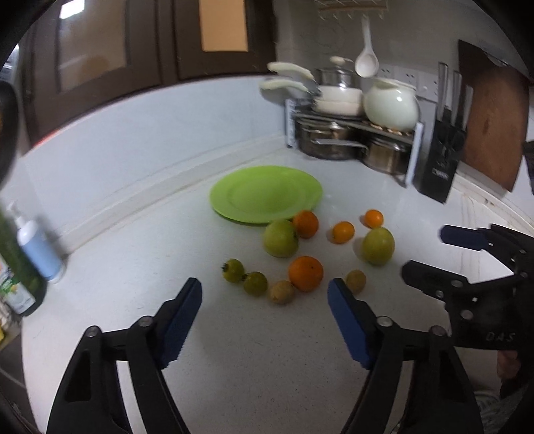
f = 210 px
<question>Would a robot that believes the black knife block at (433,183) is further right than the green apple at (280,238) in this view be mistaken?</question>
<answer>no</answer>
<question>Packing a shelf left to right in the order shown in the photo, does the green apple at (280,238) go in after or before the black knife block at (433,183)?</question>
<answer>before</answer>
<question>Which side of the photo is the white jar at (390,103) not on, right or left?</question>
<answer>left</answer>
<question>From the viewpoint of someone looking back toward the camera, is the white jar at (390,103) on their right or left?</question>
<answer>left</answer>
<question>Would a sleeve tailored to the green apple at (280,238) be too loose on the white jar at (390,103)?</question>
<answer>no</answer>
